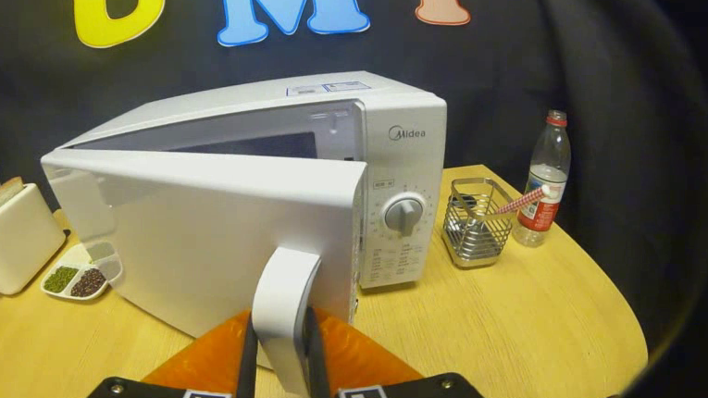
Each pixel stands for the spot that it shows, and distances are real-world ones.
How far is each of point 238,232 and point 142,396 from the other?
0.309ft

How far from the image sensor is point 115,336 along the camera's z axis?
0.25m

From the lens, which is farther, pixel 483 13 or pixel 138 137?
pixel 483 13

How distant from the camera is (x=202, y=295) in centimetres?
18.1

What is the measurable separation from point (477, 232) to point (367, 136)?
0.749 ft

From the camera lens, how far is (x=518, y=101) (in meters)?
0.68

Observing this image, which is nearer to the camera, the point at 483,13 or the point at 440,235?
the point at 440,235

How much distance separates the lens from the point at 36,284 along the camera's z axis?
0.939 feet

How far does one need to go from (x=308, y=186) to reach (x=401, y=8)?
69.9cm

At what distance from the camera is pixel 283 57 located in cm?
60.2

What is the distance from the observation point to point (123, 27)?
44.7 centimetres

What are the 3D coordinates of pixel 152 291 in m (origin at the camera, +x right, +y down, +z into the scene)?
(-0.176, 0.099, 0.218)

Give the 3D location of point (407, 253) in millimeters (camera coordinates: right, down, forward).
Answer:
(59, 65, 315)

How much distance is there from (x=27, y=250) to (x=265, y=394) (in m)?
0.52

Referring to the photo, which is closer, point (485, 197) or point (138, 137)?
point (138, 137)

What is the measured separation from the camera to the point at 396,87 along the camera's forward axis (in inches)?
10.90

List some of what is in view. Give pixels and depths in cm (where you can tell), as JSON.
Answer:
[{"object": "white microwave", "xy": [391, 155], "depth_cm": 24.3}, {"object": "clear water bottle", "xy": [544, 180]}, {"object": "wire basket", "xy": [476, 221]}, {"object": "round wooden table", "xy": [511, 330], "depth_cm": 28.2}, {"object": "white toaster", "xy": [9, 236]}]

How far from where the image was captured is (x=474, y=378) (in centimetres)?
23.5
